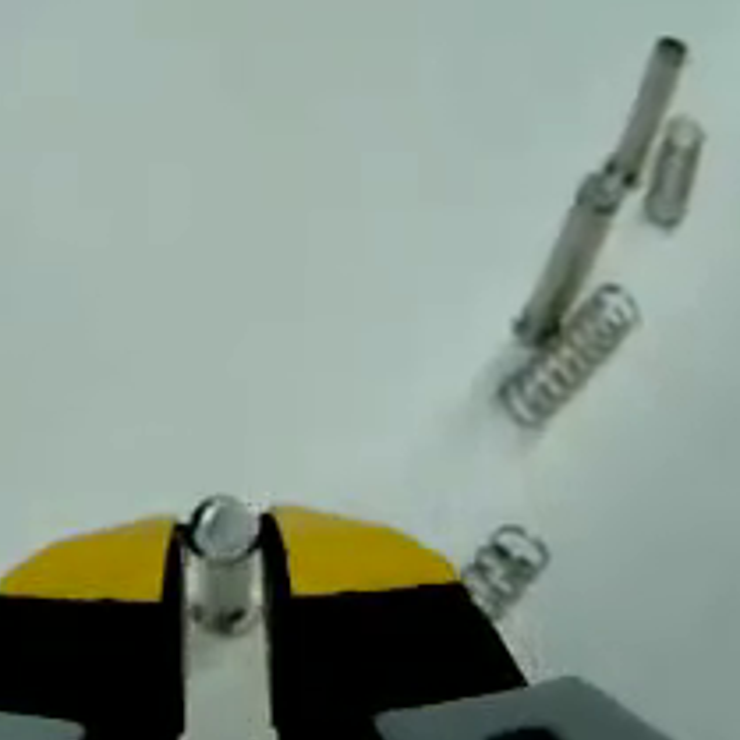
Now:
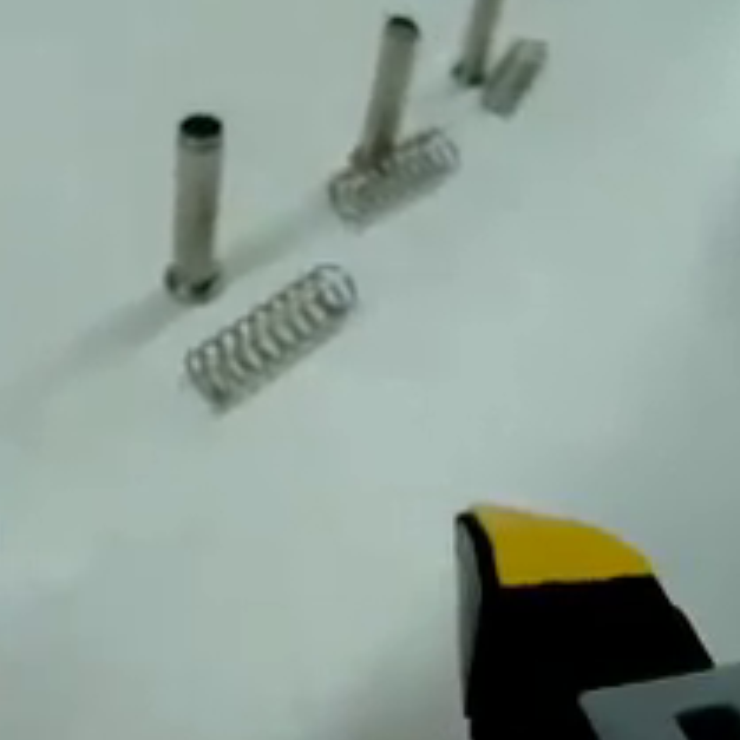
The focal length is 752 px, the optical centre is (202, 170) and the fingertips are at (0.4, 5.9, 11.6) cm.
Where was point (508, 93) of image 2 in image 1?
[674, 197]
